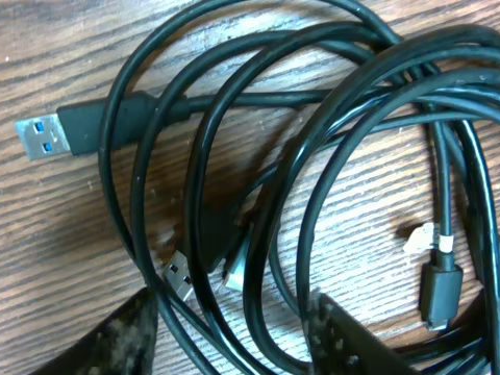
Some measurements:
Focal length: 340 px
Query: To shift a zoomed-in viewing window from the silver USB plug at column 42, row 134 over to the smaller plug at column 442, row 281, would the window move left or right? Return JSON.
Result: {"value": "right"}
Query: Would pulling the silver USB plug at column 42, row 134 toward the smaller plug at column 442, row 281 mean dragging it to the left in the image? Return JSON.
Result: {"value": "no"}
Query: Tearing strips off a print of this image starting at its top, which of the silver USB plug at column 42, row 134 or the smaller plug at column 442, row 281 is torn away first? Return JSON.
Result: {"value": "the silver USB plug"}
